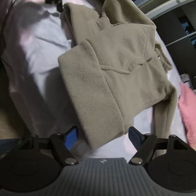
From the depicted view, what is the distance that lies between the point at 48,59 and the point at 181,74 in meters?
2.637

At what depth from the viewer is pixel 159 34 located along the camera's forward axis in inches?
76.21

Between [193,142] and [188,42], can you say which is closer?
[193,142]

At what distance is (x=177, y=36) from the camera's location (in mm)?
1691

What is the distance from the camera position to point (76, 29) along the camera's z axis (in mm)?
222

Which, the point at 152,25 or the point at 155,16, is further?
the point at 155,16

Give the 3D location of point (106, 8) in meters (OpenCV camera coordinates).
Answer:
(0.025, -0.318, 0.305)

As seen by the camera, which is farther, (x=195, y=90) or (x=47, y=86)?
(x=195, y=90)

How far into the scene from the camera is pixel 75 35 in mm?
218

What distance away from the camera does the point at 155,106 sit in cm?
37.5

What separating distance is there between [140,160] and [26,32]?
0.243 metres

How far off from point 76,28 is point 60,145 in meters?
0.249

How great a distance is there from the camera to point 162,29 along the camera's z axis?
1.829 meters

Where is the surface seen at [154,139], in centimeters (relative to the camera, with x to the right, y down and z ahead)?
(4.7, 3.4, 8.1)

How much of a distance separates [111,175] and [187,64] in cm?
268.8

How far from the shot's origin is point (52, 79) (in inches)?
6.81

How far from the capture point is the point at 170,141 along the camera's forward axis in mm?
72
